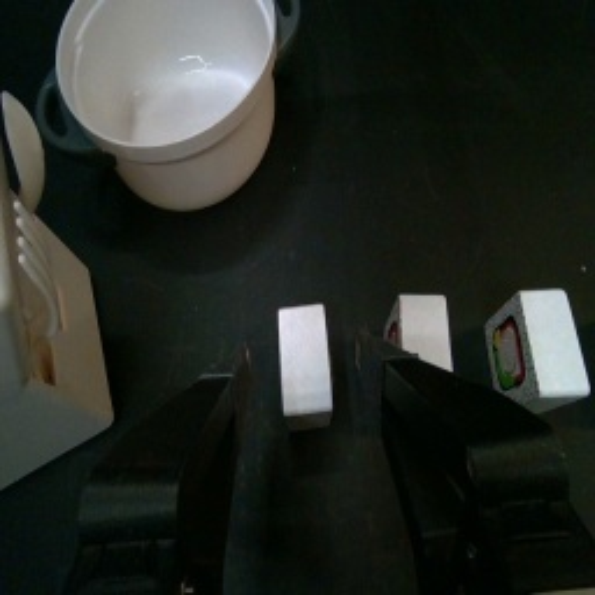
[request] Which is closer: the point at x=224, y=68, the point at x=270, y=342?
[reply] point at x=270, y=342
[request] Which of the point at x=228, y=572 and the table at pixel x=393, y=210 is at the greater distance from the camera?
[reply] table at pixel x=393, y=210
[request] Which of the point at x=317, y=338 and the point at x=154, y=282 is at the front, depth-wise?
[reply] point at x=317, y=338
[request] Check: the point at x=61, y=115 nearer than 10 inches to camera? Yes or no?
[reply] yes
